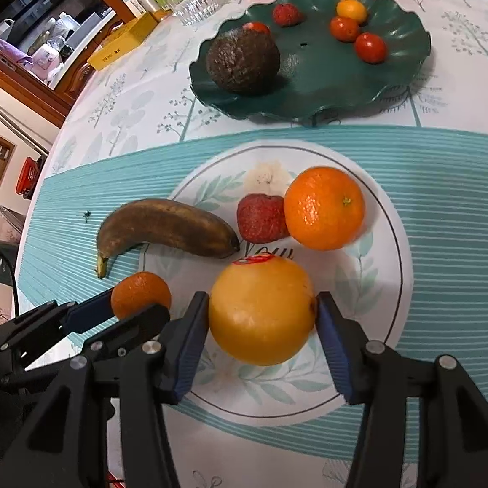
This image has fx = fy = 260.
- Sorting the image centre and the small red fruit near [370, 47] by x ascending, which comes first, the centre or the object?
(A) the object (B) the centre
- B
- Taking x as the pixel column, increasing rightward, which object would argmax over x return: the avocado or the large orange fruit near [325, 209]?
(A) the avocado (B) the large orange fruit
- B
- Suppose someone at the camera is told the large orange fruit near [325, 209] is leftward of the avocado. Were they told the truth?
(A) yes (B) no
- B
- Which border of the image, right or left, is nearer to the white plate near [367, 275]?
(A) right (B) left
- A
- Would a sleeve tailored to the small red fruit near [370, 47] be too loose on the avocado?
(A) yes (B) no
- B
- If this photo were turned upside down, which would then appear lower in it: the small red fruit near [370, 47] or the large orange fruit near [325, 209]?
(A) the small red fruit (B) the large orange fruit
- A
